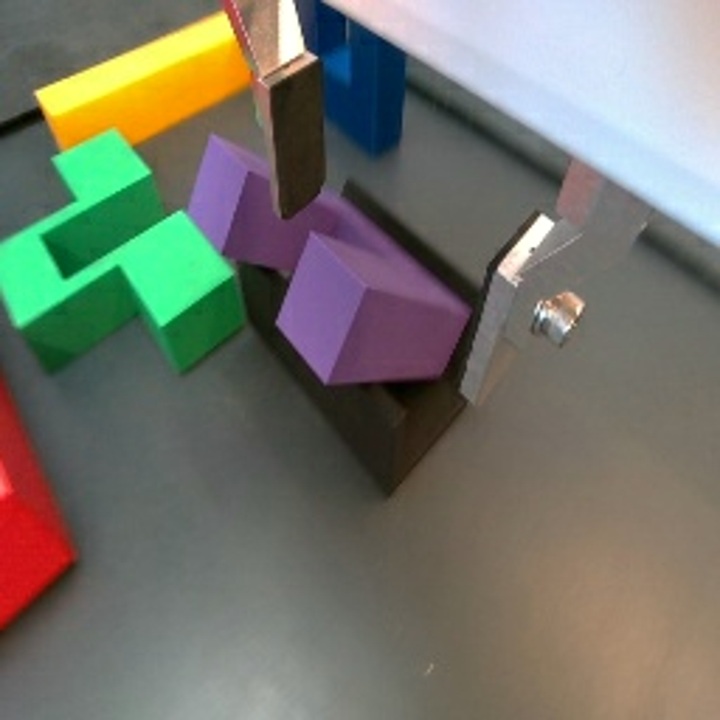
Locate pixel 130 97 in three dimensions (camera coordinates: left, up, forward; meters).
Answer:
(0.173, 0.157, 0.343)

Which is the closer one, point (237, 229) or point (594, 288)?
point (237, 229)

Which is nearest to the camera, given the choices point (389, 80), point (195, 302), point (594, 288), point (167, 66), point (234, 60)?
point (195, 302)

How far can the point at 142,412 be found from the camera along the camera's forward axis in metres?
0.24

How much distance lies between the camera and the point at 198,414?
23.5cm

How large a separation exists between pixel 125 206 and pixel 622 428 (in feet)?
1.04

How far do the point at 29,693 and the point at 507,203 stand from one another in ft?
1.11

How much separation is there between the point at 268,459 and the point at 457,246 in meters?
0.17

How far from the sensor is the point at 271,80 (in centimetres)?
13.7

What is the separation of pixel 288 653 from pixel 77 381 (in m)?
0.17

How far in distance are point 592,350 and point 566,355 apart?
0.02 meters

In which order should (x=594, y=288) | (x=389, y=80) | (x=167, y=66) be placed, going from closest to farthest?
(x=594, y=288), (x=389, y=80), (x=167, y=66)

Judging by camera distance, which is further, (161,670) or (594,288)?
(594,288)

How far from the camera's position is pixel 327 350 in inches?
6.15

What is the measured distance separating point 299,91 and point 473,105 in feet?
0.87

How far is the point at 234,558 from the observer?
0.20m

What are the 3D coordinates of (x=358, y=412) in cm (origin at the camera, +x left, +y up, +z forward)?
(-0.3, -1.6, 19.6)

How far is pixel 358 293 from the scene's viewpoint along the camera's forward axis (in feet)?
0.49

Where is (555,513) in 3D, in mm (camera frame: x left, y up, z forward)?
(-97, -54, 209)

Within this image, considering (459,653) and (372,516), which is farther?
(372,516)

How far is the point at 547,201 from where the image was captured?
0.33 m

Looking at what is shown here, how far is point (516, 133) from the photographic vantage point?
1.126ft

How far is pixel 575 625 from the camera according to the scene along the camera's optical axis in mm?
184
